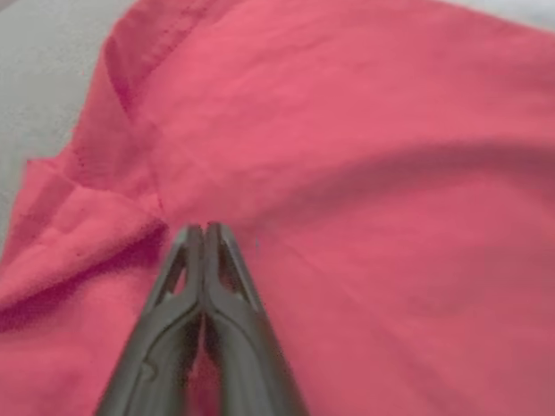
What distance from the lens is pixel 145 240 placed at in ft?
0.341

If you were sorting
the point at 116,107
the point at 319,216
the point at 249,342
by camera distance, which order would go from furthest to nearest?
the point at 116,107, the point at 319,216, the point at 249,342

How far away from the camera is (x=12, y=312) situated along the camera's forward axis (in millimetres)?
98

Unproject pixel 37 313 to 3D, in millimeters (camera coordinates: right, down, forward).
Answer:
(-57, 26, 98)

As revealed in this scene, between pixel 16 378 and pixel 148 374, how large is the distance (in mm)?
56

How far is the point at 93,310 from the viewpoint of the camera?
0.308 feet

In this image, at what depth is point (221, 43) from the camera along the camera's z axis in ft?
0.414

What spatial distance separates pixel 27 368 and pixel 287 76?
0.095 meters

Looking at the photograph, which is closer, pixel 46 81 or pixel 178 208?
pixel 178 208

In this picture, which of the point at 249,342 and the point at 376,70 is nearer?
the point at 249,342

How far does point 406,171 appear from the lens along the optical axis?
94mm

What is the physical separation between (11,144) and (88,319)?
167 millimetres

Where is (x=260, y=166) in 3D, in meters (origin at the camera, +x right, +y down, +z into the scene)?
(-0.004, -0.010, 0.102)

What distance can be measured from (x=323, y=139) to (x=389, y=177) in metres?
0.016

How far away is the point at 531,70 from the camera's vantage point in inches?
3.81

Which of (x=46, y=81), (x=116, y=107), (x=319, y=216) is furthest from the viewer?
(x=46, y=81)

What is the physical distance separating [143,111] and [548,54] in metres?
0.096

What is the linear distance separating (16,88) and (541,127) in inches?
10.73

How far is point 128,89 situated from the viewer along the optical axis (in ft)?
0.418

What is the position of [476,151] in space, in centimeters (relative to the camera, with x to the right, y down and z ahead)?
(3.8, -1.1, 9.2)

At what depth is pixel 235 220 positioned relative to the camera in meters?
0.100

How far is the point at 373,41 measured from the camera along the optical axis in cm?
11.1

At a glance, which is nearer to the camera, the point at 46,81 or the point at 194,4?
the point at 194,4
